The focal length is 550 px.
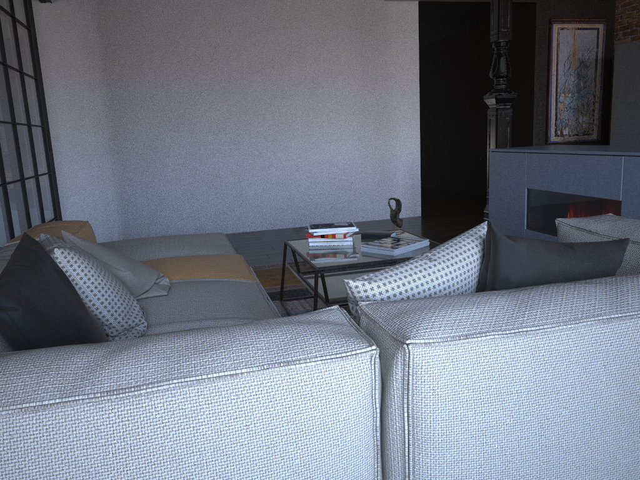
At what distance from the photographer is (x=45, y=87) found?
5.38 meters

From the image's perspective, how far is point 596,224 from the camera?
6.66 ft

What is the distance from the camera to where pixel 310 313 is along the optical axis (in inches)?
46.0

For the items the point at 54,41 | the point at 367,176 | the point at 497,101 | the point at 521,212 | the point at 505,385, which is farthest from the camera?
the point at 367,176

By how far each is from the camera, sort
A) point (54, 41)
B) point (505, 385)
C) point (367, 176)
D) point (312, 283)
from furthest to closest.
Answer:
point (367, 176)
point (54, 41)
point (312, 283)
point (505, 385)

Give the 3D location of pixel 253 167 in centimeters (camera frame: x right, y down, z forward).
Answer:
(-72, -83, 603)

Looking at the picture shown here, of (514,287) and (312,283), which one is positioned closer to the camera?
(514,287)

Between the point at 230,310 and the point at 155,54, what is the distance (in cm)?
435

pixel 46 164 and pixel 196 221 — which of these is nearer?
pixel 46 164

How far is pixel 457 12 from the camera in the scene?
687 cm

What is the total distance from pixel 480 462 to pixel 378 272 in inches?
18.5

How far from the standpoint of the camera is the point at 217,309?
6.68 feet

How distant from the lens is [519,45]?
6923mm

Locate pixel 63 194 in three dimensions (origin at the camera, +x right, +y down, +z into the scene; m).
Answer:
(-2.59, -0.50, 5.59)

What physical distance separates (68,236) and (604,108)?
6.83 meters

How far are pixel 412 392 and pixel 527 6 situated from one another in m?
6.89

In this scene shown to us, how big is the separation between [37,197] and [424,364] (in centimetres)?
393

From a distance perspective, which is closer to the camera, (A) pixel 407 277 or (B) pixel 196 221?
(A) pixel 407 277

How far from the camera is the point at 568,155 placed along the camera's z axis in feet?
11.4

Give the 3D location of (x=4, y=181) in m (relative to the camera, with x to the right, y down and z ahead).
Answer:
(-1.91, -0.38, 3.36)

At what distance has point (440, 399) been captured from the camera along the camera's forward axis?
1.01 m

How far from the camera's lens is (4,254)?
2.05 meters

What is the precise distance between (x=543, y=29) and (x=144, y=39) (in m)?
4.58
